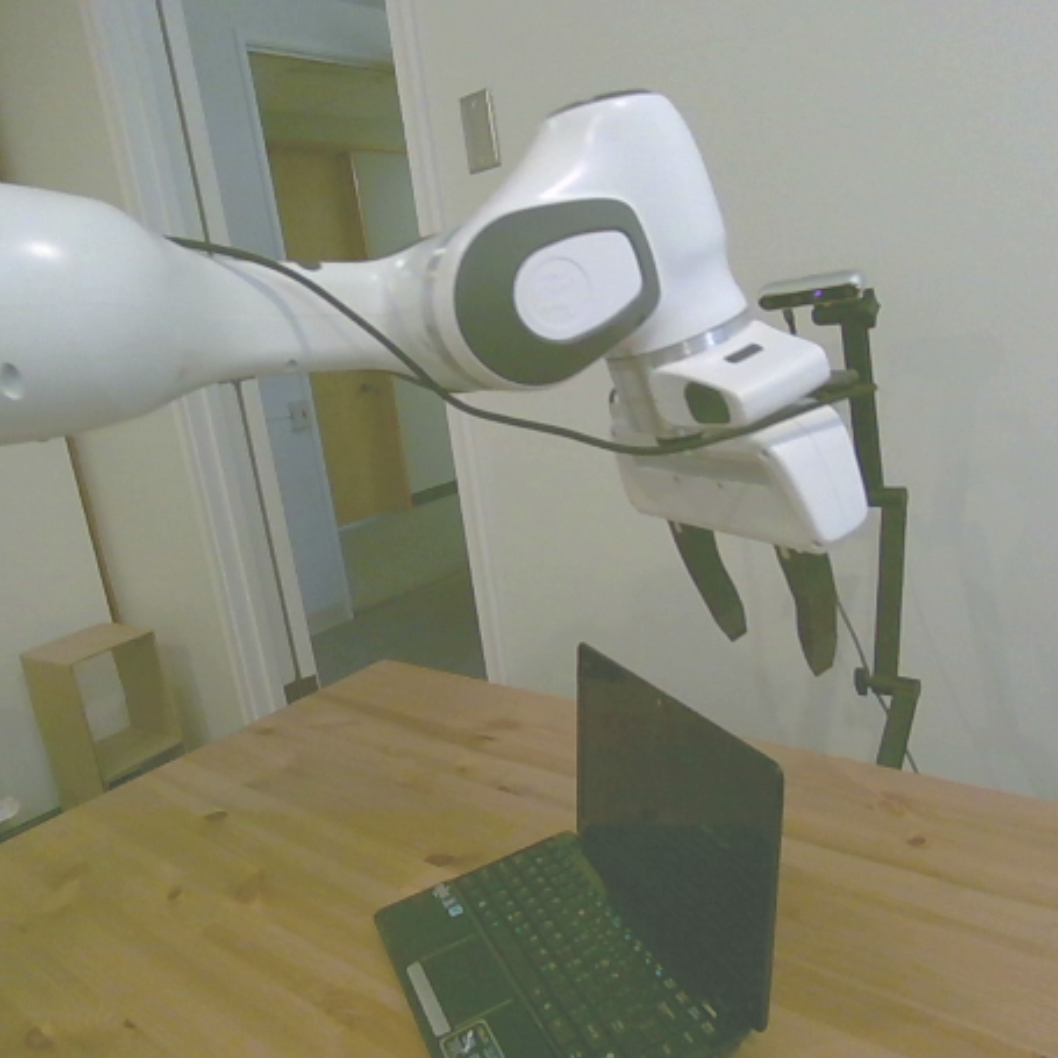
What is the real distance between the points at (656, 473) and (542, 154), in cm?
21.6
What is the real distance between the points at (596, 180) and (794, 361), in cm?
13.7
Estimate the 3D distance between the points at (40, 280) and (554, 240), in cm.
22.2
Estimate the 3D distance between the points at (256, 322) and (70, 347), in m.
0.145
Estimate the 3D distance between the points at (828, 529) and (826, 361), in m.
0.088
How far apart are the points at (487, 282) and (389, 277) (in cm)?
12.0
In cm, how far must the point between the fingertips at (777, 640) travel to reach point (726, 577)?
5.6
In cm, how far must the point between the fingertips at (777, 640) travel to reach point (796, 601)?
6.9
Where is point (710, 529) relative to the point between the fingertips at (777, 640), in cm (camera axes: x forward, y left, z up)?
1.1, 4.2, 7.4
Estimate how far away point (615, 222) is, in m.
0.451
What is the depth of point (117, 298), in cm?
37.4
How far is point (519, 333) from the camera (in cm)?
44.7
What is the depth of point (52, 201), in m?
0.370
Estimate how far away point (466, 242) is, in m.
0.453
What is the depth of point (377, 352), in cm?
54.6
